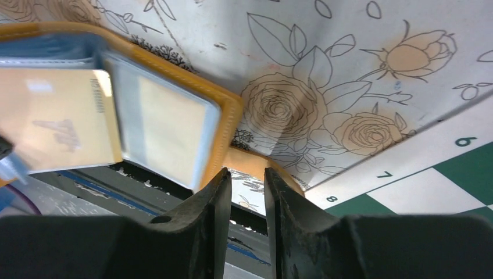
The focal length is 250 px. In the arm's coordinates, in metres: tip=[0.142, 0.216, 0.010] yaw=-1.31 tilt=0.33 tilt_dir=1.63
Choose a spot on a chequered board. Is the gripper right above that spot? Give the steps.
Chequered board: at (449, 189)
Going straight down, the gripper lands at: (250, 166)
Gap right in the picture ≈ 0.099 m
Gap up in the picture ≈ 0.018 m (as if seen from straight overhead; perspective puts the point's pixel below the landing spot)
Picture right, in the arm's axes = (cos(yaw), sin(yaw)) = (cos(-1.31), sin(-1.31)) = (0.258, -0.966)
Picture up, in the arm's axes = (-sin(yaw), cos(yaw)) = (0.966, 0.258)
Move = gap right × picture right + gap up × picture up = 0.099 × (0.258, -0.966) + 0.018 × (0.966, 0.258) = (0.043, -0.091) m
Goal = tip + move = (0.142, 0.216) + (0.043, -0.091) = (0.185, 0.125) m
Length of the move = √(0.043² + (-0.091)²) = 0.101 m
Lined up (within 0.02 m)? 0.101 ≥ 0.02, so no
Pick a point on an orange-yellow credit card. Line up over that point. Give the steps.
Orange-yellow credit card: at (59, 125)
Going straight down, the gripper lands at: (250, 166)
Gap right in the picture ≈ -0.093 m
Gap up in the picture ≈ 0.035 m
Picture right, in the arm's axes = (cos(yaw), sin(yaw)) = (cos(-1.31), sin(-1.31)) = (0.258, -0.966)
Picture up, in the arm's axes = (-sin(yaw), cos(yaw)) = (0.966, 0.258)
Move = gap right × picture right + gap up × picture up = -0.093 × (0.258, -0.966) + 0.035 × (0.966, 0.258) = (0.010, 0.099) m
Goal = tip + move = (0.142, 0.216) + (0.010, 0.099) = (0.152, 0.315) m
Length of the move = √(0.010² + 0.099²) = 0.100 m
Lined up already (within 0.02 m)? 0.100 ≥ 0.02, so no
